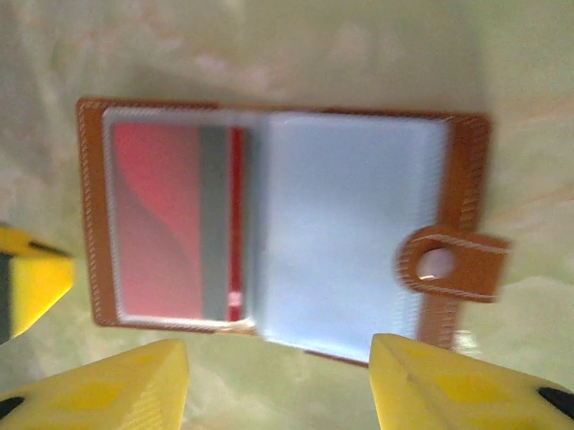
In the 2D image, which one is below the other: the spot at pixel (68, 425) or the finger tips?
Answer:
the spot at pixel (68, 425)
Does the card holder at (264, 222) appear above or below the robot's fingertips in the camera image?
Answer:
above
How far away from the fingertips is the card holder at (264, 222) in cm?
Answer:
6.4 cm
